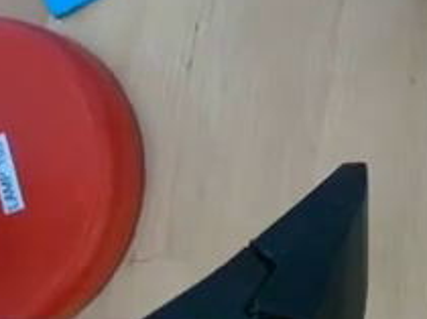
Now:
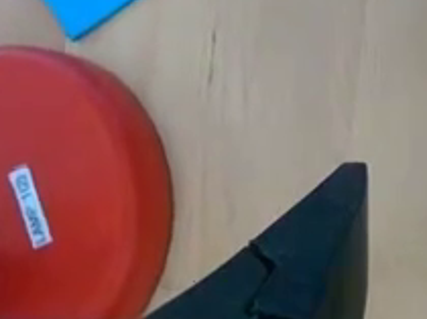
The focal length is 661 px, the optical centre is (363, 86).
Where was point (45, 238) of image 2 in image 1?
[18, 205]
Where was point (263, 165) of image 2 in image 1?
[235, 149]
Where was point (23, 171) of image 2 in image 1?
out of view
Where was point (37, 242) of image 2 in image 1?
[9, 208]
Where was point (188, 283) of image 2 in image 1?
[153, 257]
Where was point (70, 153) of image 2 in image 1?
[49, 124]
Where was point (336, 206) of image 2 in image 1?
on the gripper
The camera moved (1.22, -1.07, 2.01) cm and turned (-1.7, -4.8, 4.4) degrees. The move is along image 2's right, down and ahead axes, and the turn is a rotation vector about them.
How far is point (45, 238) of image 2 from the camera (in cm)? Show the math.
Match in image 1: (18, 205)
Lens distortion: small
Without the rotation = (18, 205) rotated by (1.7, 4.8, -4.4) degrees = (96, 204)
Disparity in x = 96 − 45 = 51 px
Pixels from centre = 96 − 363 = -267 px
Depth = (focal length × move right − pixels from centre × move ahead) / disparity = (661 × 1.22 − (-267) × 2.01) / 51 = (806.42 − (-536.67)) / 51 = 1343.09 / 51 = 26.3 cm
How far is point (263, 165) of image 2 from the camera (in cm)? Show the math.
Match in image 1: (235, 149)
Lens distortion: small
Without the rotation = (235, 149) rotated by (1.7, 4.8, -4.4) degrees = (296, 136)
Disparity in x = 296 − 263 = 33 px
Pixels from centre = 296 − 363 = -67 px
Depth = (focal length × move right − pixels from centre × move ahead) / disparity = (661 × 1.22 − (-67) × 2.01) / 33 = (806.42 − (-134.67)) / 33 = 941.09 / 33 = 28.5 cm
